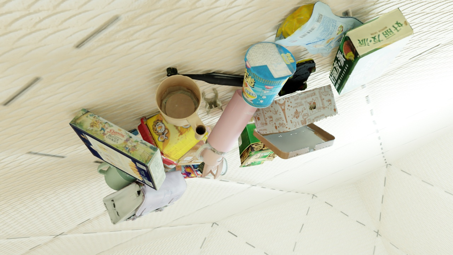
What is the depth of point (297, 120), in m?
0.737
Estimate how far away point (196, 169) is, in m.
1.055
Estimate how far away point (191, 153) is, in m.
0.851
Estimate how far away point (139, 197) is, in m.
0.872
